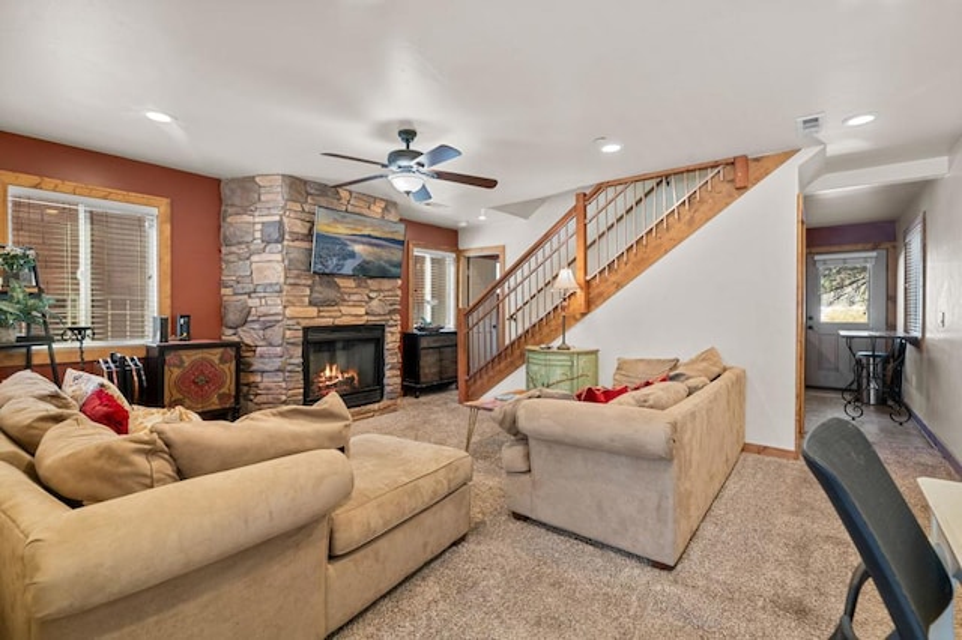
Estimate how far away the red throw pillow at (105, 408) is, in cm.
191.1
